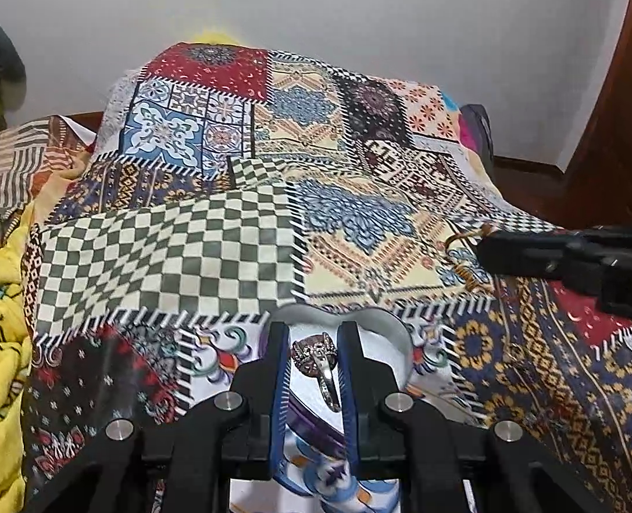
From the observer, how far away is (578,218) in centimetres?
166.5

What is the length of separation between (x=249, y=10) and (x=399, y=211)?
3.912 feet

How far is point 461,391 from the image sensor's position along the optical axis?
0.785ft

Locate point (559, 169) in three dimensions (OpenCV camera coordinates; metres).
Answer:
(1.557, -0.539, 1.853)

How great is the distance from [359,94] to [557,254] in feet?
2.05

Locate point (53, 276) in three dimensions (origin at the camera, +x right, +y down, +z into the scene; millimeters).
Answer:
(-234, 20, 256)

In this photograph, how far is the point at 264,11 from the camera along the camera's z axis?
110.0 cm

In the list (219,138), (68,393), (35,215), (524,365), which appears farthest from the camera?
(219,138)

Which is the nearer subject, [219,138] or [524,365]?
[524,365]

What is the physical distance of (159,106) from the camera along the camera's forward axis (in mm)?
486

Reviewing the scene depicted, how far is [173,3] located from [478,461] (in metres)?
1.46

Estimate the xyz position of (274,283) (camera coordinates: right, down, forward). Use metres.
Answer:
(-0.031, 0.021, 0.271)

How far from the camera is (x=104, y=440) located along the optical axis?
63 millimetres

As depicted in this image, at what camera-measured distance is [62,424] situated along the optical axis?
0.621ft

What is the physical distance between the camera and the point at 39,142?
2.167 ft

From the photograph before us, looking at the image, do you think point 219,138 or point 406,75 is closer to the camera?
point 219,138

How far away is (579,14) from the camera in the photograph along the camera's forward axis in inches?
45.34

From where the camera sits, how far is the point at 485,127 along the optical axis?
1.42 meters

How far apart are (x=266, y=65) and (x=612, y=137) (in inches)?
74.36

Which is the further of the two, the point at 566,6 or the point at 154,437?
the point at 566,6

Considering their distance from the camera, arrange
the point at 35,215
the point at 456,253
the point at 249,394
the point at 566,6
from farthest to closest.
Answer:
the point at 566,6, the point at 35,215, the point at 456,253, the point at 249,394

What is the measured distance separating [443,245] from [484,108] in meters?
1.44

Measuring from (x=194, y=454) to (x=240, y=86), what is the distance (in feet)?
2.12
